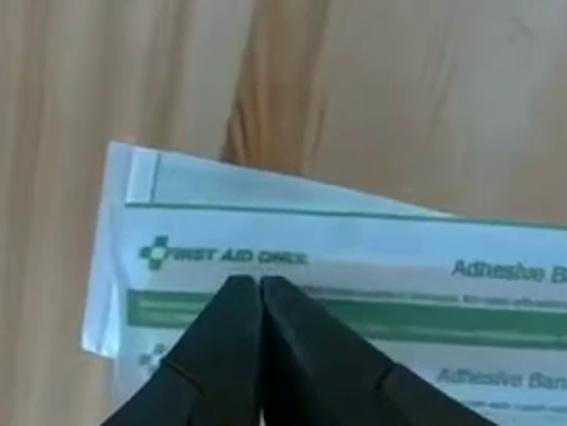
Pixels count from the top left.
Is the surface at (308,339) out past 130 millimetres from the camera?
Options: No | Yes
No
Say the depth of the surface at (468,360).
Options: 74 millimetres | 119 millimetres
119 millimetres
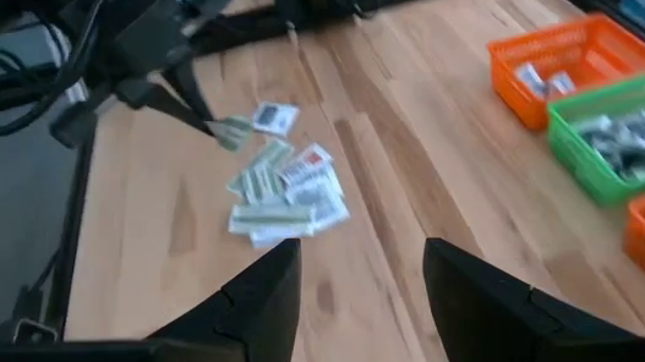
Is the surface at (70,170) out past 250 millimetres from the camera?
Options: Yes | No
Yes
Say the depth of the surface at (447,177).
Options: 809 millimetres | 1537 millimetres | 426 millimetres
426 millimetres
